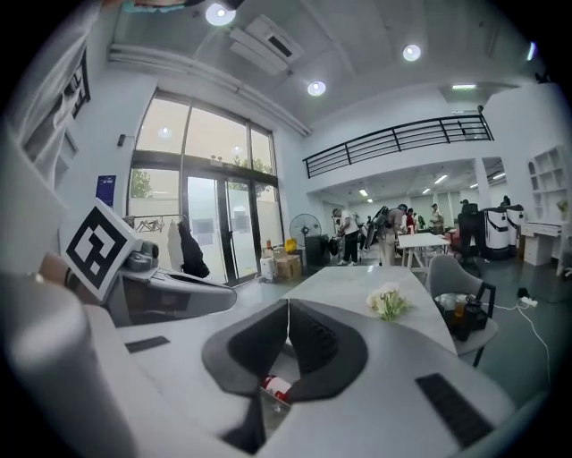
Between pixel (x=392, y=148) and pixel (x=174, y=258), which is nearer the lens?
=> Pixel (x=174, y=258), it seems.
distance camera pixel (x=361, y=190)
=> Somewhere near 469 cm.
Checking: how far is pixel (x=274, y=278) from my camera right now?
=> 280 cm from the camera.
